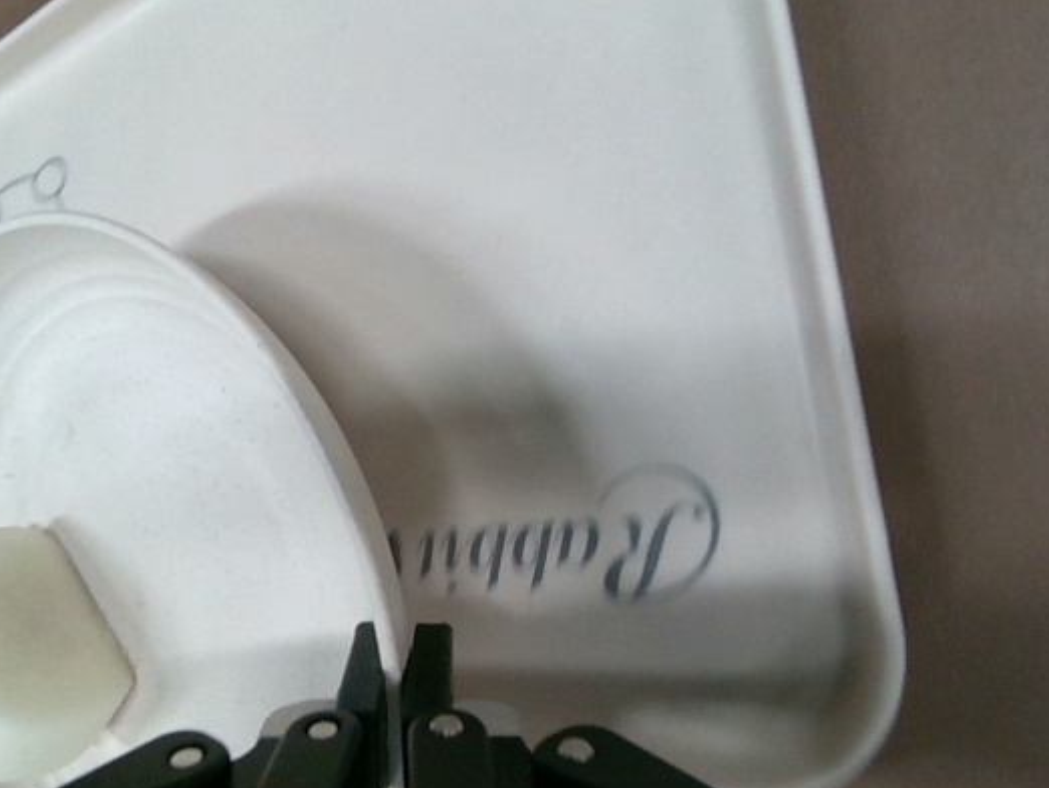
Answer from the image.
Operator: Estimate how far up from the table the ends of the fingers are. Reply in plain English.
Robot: I'd estimate 0.026 m.
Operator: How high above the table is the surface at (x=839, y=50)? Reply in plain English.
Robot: It's 0.000 m up.
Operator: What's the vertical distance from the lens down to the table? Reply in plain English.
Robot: It's 0.155 m up.
